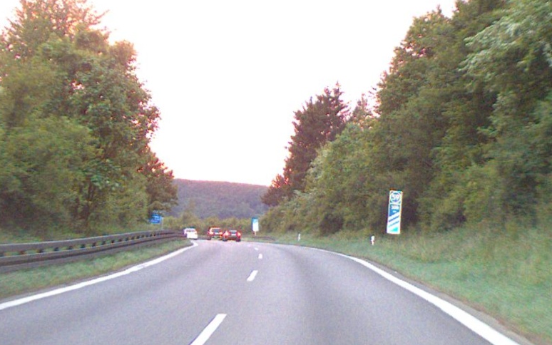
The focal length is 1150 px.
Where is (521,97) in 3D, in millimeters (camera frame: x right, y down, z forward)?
(8899, -2611, 41296)

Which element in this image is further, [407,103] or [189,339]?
[407,103]

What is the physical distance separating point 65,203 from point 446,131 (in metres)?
20.4

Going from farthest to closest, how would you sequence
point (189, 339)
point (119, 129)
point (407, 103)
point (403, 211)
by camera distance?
point (407, 103) > point (403, 211) > point (119, 129) > point (189, 339)

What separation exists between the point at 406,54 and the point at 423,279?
161ft

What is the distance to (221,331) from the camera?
16233 millimetres

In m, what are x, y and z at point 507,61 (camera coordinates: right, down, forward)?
(7.79, -3.56, 38.52)

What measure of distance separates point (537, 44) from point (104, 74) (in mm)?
24333

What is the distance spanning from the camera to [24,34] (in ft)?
237

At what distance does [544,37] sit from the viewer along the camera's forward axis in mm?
37379

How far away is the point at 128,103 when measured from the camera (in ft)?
185

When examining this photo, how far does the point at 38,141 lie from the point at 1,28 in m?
33.2

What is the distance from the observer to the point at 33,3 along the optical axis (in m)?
76.8

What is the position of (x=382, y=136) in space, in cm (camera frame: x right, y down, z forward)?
(700, -224, 7568)

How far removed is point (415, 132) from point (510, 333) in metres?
49.6

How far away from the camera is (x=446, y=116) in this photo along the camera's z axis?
2473 inches

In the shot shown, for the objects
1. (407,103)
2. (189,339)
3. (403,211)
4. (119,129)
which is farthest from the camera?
(407,103)

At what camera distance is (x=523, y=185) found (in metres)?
36.9

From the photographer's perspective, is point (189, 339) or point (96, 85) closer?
point (189, 339)

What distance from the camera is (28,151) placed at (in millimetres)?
40463

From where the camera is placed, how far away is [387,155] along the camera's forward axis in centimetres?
7702

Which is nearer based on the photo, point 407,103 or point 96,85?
point 96,85

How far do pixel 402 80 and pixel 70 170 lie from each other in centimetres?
3493
